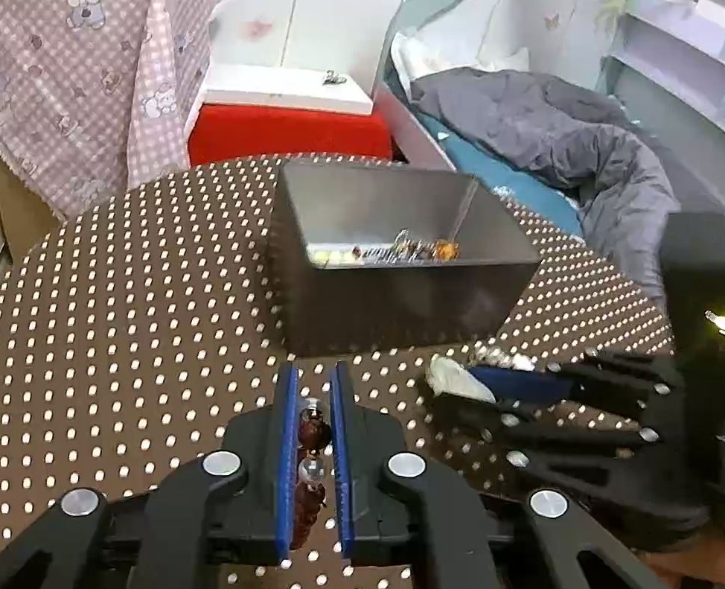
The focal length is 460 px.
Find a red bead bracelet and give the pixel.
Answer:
(314, 435)

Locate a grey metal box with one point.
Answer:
[407,249]

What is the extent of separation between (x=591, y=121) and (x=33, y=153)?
171.0 centimetres

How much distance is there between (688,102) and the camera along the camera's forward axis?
1.43 m

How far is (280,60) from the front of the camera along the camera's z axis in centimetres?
152.8

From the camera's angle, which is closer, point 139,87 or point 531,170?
point 139,87

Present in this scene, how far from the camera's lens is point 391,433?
3.77 inches

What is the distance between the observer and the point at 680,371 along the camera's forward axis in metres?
0.12

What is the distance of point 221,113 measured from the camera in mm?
1270

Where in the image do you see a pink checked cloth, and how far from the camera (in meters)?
(74, 48), 0.688 meters

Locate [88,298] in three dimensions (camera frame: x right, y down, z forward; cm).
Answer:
(-15.8, 0.5, 23.4)

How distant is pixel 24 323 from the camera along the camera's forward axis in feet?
0.68

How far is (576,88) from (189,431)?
5.999ft

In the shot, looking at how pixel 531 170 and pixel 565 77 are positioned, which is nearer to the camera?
pixel 531 170

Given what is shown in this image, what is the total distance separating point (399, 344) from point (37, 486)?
20.7cm

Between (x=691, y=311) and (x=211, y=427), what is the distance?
201 millimetres

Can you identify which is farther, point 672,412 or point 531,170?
point 531,170

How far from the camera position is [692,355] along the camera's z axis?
0.387ft

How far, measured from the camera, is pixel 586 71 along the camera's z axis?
73.37 inches

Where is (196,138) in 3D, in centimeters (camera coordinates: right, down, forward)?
(-50.4, -47.7, 129.6)
